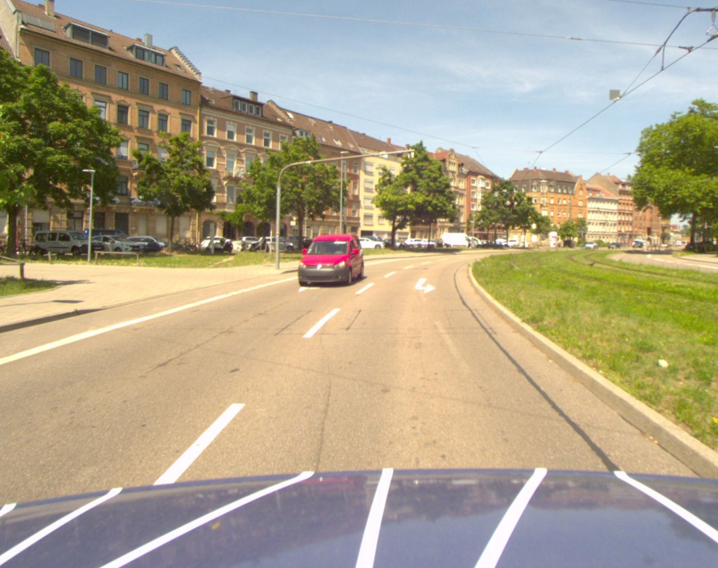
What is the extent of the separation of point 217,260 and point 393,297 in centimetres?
1995

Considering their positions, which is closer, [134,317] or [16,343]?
[16,343]

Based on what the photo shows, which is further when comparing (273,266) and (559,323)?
(273,266)

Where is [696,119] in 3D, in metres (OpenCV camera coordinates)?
(37.10, -17.95, 45.83)

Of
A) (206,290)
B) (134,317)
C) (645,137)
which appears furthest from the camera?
(645,137)

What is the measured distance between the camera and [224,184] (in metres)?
52.8

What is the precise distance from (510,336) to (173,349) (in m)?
5.51

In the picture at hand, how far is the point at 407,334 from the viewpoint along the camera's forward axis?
27.0ft

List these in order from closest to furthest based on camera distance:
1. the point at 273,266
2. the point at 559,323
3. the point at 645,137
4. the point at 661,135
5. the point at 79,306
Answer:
the point at 559,323 → the point at 79,306 → the point at 273,266 → the point at 661,135 → the point at 645,137

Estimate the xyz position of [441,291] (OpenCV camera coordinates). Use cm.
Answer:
(272, 22, 1457)

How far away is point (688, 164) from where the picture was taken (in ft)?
154

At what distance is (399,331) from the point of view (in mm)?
8554

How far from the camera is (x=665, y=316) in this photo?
29.7ft

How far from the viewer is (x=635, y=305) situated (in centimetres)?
1054

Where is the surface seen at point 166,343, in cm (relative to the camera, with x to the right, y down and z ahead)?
(-319, 96, 792)

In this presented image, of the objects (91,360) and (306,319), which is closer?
(91,360)

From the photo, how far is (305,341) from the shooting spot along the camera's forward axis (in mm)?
7728

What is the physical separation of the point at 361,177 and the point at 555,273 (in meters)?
52.4

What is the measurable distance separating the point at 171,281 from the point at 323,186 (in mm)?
23561

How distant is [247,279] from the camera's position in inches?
764

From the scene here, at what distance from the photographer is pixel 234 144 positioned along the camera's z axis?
53.1 meters

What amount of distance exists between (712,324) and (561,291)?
4.68 meters

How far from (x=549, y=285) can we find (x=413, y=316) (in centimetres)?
643
